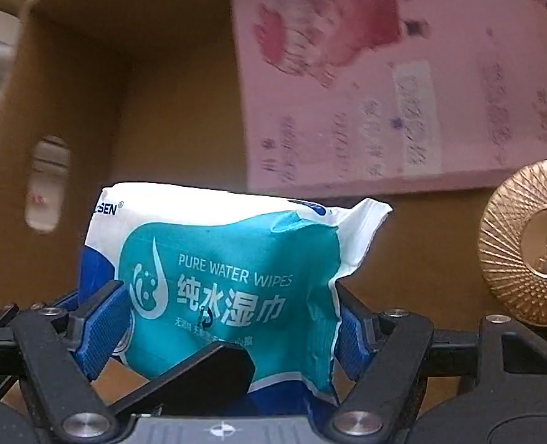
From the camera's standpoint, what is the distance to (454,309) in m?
0.186

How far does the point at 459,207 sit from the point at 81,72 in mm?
291

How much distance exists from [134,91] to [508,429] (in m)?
0.352

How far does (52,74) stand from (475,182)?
299 millimetres

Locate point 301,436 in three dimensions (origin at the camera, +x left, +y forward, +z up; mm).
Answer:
(-4, 58, -29)

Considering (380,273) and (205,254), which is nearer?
(205,254)

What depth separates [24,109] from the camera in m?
0.302

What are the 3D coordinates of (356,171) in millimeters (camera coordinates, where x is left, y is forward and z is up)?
(-39, 214, 23)

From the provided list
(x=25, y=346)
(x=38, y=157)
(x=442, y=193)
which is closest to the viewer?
(x=25, y=346)

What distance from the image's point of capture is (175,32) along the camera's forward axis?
0.294m

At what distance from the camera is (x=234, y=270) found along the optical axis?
0.114 m

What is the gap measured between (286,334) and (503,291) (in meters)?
0.075

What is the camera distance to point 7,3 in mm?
1001

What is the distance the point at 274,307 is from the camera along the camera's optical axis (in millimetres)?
115

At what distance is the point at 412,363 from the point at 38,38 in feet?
1.105

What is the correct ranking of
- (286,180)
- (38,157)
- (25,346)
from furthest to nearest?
(38,157) → (286,180) → (25,346)

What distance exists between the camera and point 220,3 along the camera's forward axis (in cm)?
25.8

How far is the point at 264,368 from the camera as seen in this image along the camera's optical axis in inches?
4.58

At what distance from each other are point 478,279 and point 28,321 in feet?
0.544

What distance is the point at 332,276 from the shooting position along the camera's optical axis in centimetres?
12.1

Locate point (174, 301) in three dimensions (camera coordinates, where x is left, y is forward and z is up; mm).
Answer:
(27, 125, -22)

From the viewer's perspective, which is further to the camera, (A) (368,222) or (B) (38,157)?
(B) (38,157)

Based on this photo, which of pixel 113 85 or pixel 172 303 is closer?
pixel 172 303
